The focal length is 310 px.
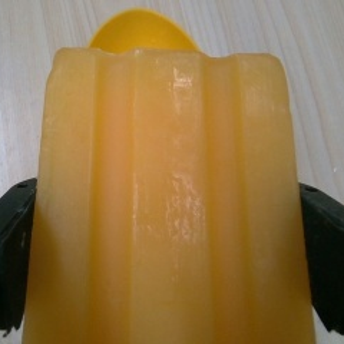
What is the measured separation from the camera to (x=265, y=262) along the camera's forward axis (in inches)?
3.07

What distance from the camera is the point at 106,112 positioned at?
80 millimetres

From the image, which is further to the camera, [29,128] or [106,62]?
[29,128]

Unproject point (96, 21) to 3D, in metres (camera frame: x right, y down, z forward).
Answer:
(-0.056, -0.112, 0.227)

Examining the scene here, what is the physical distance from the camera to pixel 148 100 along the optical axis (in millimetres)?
80

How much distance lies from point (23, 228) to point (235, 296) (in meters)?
0.052

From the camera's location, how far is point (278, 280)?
78 mm

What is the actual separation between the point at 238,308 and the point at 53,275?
0.044 m

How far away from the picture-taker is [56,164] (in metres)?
0.076

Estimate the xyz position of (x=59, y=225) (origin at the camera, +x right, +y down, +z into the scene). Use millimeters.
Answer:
(-27, 13, 73)

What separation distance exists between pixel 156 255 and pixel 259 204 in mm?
29

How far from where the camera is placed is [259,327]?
2.96 inches

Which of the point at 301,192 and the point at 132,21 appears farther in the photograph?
the point at 132,21

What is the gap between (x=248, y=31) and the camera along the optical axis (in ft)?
0.804

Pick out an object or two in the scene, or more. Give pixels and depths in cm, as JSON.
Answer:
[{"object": "ribbed orange block", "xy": [164, 208], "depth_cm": 7.5}]

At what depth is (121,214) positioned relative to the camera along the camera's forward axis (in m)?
0.074

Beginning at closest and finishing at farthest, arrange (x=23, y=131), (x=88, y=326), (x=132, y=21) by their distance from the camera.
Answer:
1. (x=88, y=326)
2. (x=132, y=21)
3. (x=23, y=131)

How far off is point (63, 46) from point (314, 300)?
217 millimetres
